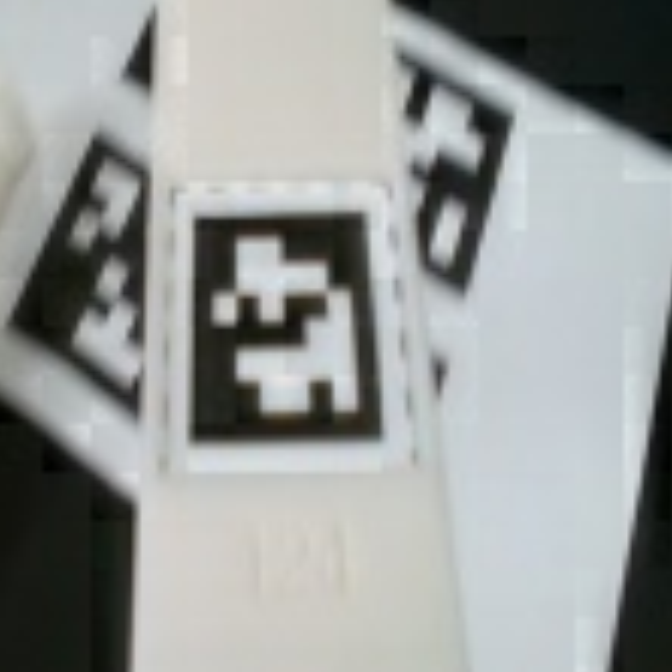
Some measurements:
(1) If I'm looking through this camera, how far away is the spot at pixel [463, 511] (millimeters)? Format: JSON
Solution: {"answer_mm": 243}
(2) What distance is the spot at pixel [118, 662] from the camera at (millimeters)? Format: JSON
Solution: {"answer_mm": 217}
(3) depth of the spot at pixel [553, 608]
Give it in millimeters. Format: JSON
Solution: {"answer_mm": 235}
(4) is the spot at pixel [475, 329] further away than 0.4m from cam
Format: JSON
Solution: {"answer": false}
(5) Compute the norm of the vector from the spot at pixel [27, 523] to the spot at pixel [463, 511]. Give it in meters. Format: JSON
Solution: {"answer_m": 0.109}
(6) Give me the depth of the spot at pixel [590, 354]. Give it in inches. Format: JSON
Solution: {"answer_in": 10.5}
